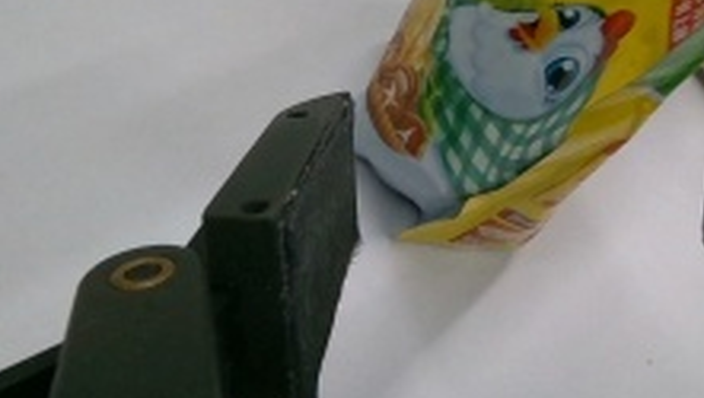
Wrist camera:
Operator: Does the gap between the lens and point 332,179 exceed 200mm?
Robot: No
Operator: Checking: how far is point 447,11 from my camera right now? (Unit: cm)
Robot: It's about 17.9cm away.
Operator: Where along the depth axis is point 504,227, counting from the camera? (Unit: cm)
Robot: Maybe 18.6cm.
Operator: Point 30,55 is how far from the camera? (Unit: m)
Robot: Estimated at 0.199m.
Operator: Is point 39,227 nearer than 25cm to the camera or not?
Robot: Yes
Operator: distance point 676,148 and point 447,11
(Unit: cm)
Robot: That's roughly 14.7cm.
